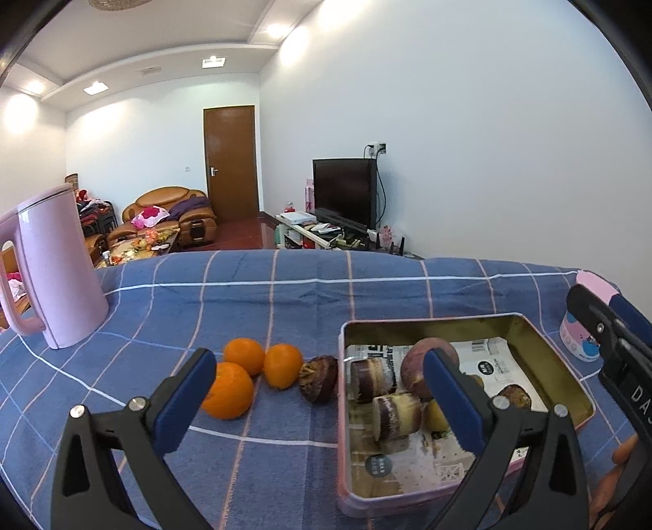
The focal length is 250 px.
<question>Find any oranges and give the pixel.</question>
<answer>(x=245, y=375)</answer>
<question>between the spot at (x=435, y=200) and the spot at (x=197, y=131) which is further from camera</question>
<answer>spot at (x=197, y=131)</answer>
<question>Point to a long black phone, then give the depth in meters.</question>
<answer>no long black phone in view</answer>
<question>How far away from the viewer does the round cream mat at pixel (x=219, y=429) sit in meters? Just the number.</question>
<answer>round cream mat not visible</answer>
